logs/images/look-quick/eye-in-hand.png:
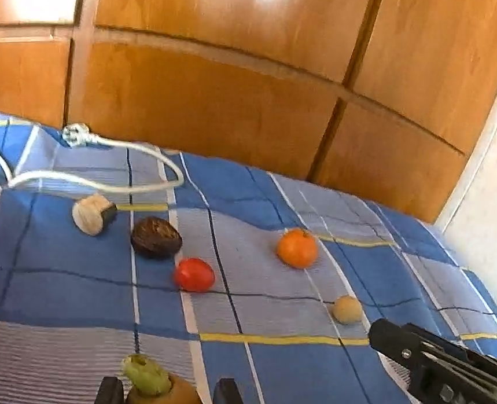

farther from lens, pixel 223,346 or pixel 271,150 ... Pixel 271,150.
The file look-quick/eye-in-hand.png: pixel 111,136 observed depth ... 18.4 inches.
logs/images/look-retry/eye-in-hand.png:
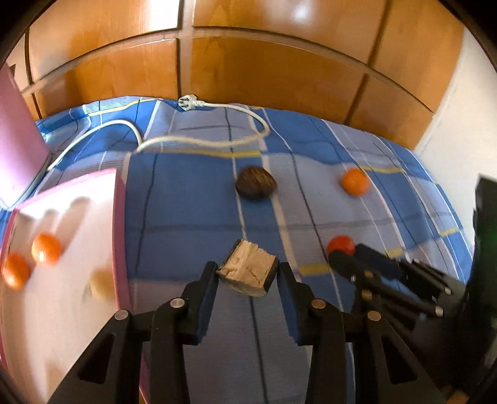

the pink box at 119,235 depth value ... 5.2 inches.
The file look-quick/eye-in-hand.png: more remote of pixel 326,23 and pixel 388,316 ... Pixel 326,23.
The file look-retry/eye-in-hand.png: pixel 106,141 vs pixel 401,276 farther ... Pixel 106,141.
